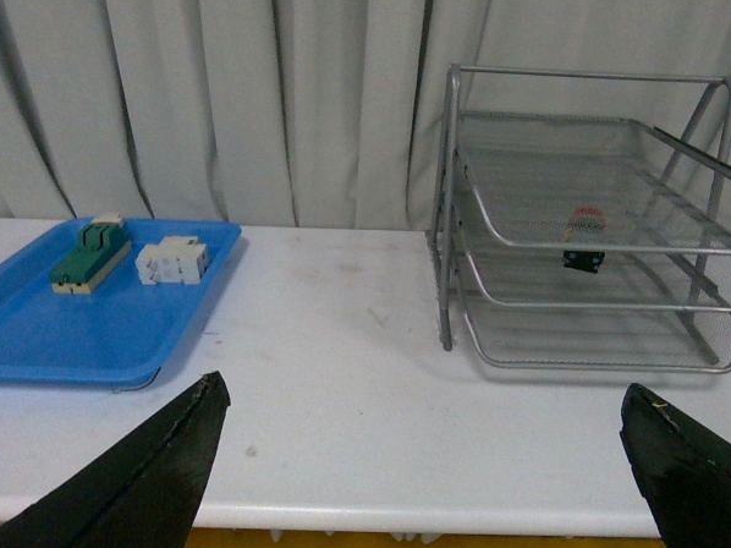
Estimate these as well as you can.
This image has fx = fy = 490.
Between point (730, 321) and point (102, 86), the one more in the foreground is point (730, 321).
Looking through the camera, point (126, 494) is about 7 centimetres away.
The range from the camera to point (627, 55) is 59 centimetres.
The actual distance between point (126, 494) and point (730, 321) is close to 66 centimetres.
